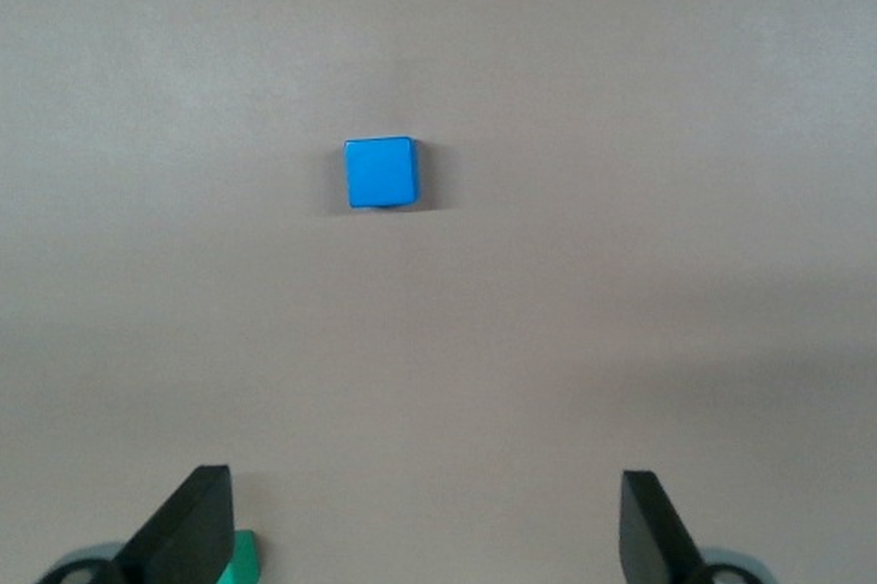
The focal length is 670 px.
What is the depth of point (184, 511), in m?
0.13
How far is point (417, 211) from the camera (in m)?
0.54
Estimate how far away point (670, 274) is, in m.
0.54
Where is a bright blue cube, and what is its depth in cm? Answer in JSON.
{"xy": [382, 170], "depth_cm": 48.4}
